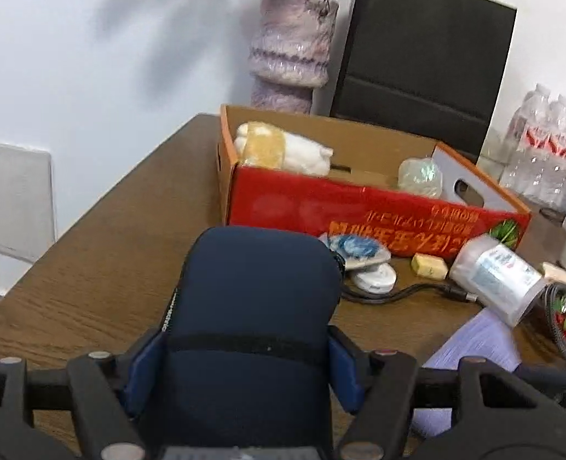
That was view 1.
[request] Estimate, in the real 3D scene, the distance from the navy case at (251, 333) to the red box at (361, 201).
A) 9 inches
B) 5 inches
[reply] A
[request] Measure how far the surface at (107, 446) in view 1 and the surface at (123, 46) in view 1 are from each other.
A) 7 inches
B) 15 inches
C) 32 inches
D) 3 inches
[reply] C
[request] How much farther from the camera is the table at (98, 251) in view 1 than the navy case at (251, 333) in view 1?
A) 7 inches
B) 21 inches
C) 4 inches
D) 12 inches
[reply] A
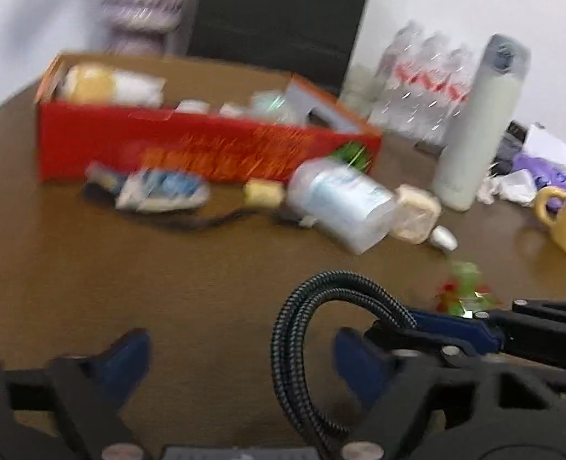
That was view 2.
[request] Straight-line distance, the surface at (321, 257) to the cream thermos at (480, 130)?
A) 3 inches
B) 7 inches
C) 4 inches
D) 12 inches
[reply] D
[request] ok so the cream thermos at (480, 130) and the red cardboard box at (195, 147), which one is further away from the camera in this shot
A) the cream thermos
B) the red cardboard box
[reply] A
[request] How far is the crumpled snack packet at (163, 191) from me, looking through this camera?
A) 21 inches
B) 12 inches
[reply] B
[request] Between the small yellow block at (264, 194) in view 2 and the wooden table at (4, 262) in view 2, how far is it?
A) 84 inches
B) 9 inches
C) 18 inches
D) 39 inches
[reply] B
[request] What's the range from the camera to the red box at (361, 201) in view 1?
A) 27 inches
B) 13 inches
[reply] B
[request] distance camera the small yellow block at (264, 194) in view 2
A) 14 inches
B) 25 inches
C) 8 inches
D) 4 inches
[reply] A
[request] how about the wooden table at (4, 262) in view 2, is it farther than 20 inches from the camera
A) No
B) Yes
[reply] A
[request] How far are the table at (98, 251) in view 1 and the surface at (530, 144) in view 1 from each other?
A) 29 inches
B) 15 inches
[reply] A
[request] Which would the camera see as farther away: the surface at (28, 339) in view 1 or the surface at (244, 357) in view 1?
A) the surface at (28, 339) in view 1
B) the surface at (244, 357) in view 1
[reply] A
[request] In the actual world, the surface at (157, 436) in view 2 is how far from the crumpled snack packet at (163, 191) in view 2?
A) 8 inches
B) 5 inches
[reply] A
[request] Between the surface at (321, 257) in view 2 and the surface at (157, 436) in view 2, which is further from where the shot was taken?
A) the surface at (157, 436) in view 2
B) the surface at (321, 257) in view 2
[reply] B
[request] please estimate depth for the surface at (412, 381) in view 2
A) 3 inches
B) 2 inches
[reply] A
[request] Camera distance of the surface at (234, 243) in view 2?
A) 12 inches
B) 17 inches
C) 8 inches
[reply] A
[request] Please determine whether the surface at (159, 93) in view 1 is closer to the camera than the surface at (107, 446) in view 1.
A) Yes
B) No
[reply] B
